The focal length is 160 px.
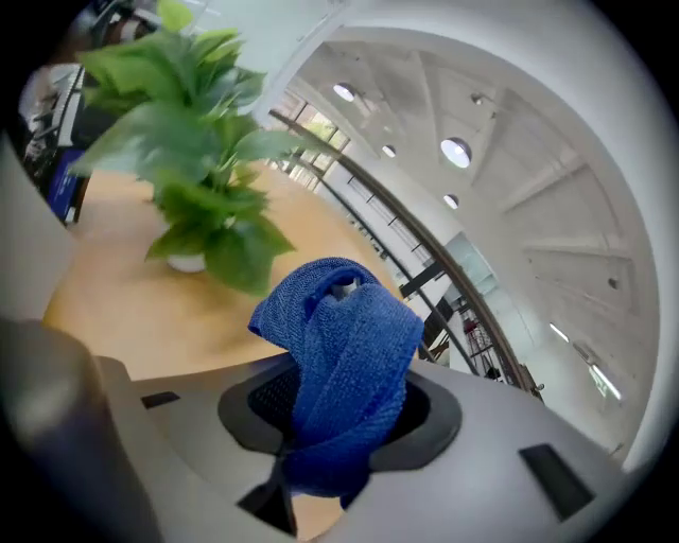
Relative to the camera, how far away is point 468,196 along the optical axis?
4.45 m

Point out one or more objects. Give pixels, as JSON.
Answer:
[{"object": "potted plant", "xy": [195, 159]}, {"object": "blue cloth", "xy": [341, 365]}]

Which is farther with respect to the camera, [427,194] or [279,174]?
[427,194]

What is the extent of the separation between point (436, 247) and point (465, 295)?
27.0 cm

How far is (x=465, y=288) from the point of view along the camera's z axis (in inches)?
25.59

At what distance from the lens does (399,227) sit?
610.0cm

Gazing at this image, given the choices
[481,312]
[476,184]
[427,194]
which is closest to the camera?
[481,312]

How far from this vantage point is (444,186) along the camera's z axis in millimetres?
4787

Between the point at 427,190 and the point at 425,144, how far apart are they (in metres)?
1.62

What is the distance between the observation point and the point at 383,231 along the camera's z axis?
21.475 feet

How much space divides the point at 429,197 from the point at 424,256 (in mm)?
2220

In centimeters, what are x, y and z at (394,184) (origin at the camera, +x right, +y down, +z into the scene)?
(211.2, -349.4, 570.0)

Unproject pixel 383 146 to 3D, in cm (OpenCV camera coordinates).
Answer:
(153.4, -449.4, 478.4)

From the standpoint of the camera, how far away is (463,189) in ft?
14.63

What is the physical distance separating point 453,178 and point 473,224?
1.77 meters

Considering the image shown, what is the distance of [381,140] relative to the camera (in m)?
4.54

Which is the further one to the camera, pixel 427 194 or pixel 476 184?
pixel 427 194

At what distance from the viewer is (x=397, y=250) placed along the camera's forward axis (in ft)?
21.30
